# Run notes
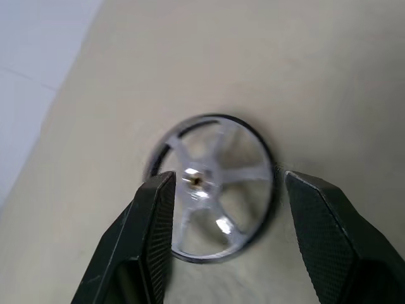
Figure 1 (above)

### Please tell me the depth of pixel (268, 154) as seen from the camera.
12.7 cm

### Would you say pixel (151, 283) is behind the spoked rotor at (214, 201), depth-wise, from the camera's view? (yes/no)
No

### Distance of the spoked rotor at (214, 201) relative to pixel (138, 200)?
5.8 cm

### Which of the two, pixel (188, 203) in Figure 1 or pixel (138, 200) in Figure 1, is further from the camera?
Pixel (188, 203) in Figure 1

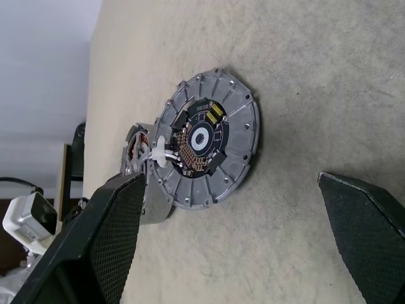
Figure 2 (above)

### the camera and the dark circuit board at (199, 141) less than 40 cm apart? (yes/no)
Yes

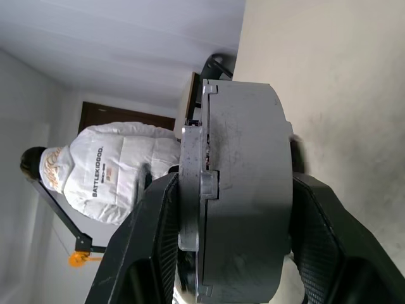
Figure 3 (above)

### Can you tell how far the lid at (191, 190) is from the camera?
8.3 cm

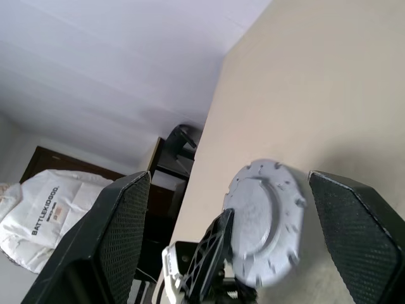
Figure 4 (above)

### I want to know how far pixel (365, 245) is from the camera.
6.8 cm

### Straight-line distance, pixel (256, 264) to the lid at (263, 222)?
2.5 cm

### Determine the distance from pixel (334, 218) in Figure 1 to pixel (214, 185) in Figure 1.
6.7 cm

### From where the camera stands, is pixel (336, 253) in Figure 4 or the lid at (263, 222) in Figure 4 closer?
Pixel (336, 253) in Figure 4

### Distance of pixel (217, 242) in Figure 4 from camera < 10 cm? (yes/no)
No

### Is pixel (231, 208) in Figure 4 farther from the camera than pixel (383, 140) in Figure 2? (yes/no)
Yes

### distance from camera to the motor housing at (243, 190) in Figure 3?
7.8 cm

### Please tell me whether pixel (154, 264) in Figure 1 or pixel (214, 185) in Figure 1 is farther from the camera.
Pixel (214, 185) in Figure 1

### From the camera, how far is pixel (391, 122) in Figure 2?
8.7 cm

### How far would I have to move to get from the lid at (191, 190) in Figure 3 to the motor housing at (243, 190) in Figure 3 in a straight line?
1.7 cm

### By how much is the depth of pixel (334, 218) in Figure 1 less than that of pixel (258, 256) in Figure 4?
8.8 cm

